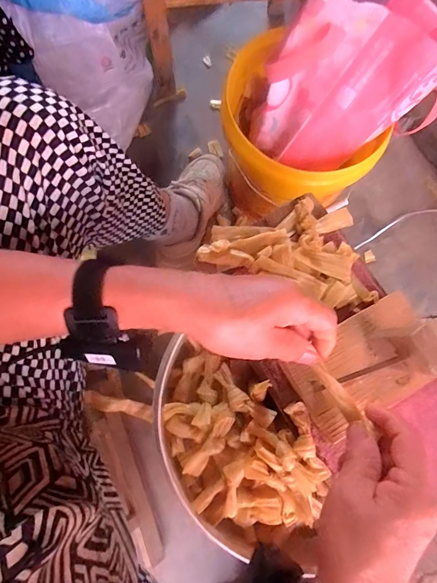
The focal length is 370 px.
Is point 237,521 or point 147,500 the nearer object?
point 237,521

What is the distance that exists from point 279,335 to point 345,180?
0.38m

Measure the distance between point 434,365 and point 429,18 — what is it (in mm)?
482

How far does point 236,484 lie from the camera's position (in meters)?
0.36

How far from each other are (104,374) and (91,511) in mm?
404

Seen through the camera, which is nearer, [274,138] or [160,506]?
[274,138]

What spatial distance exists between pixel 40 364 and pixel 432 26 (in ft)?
2.09

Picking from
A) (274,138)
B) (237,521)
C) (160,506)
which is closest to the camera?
(237,521)

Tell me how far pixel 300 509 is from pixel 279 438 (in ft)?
0.21

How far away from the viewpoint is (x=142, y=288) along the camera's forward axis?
0.26m

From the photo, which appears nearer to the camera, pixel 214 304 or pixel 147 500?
pixel 214 304

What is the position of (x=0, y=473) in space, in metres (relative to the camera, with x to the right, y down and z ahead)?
(-0.169, 0.141, 0.290)

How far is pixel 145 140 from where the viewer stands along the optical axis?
82.0 centimetres

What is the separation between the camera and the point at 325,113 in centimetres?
51.2

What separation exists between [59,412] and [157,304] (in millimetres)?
217

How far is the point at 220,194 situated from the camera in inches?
28.44

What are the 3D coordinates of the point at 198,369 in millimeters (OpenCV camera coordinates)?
(-22, 87, 414)

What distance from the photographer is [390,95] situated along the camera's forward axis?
0.48 metres

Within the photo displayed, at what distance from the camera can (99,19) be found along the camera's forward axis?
1.912ft

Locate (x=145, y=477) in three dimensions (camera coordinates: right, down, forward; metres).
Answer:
(-0.126, 0.321, 0.644)

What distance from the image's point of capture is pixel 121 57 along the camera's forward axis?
0.67 metres

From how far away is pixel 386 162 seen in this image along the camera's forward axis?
79.5 centimetres

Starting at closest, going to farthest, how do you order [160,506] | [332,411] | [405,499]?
[405,499] < [332,411] < [160,506]
